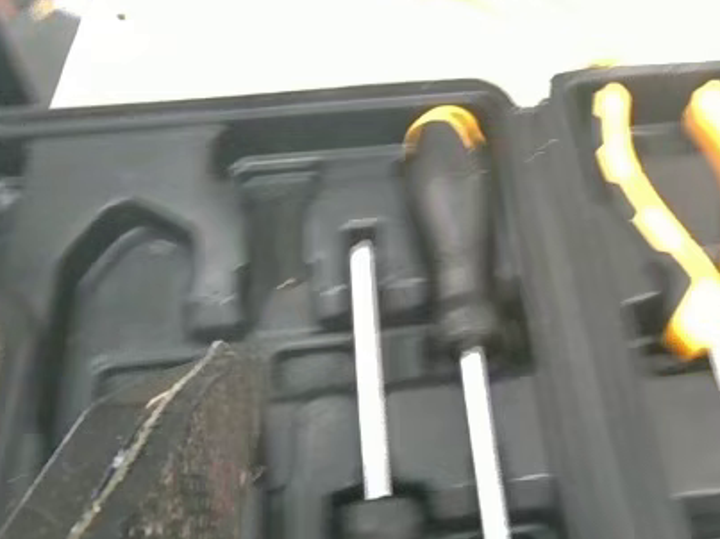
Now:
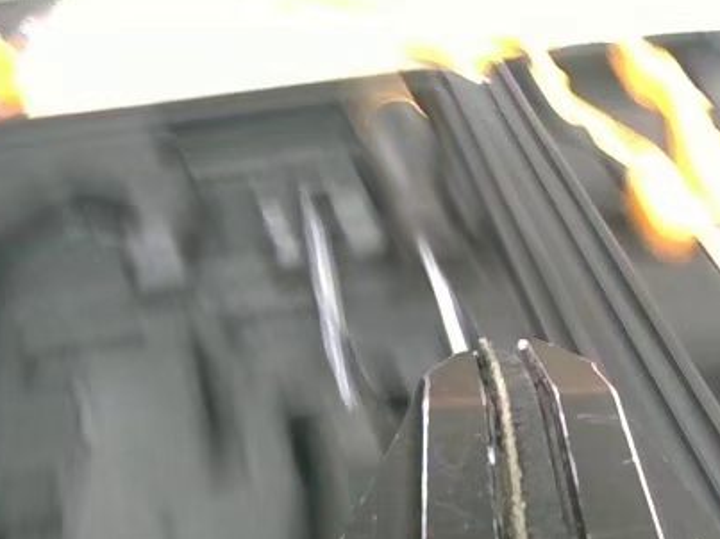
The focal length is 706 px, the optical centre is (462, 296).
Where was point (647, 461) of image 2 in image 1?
on the gripper
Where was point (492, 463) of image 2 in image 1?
out of view
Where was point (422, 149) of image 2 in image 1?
[466, 192]
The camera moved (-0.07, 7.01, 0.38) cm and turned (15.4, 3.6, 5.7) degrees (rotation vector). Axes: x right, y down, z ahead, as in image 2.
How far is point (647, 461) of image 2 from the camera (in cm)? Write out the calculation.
Same point in image 1: it moves with the camera, so can't triangulate
Depth by eye ≈ 6.8 cm
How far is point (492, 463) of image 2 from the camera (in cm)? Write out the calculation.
Same point in image 1: out of view, so can't triangulate
Depth by eye ≈ 6.7 cm
